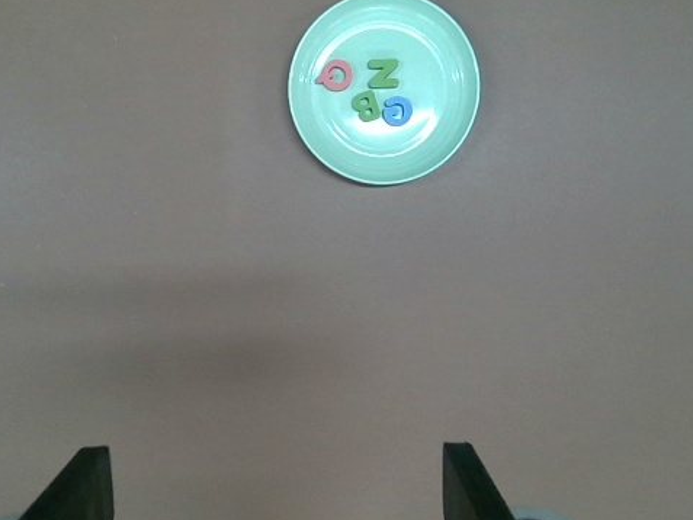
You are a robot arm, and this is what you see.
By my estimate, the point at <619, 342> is 64.0 centimetres from the camera.
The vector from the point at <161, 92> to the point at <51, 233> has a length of 20.1 centimetres.
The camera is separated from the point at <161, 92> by 59.8 centimetres.
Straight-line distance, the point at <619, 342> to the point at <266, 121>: 46.0 centimetres.
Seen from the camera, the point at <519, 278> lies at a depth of 63.0 centimetres.
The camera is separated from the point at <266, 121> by 60.5 centimetres.
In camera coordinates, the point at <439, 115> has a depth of 60.3 centimetres.
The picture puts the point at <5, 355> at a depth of 62.3 centimetres.
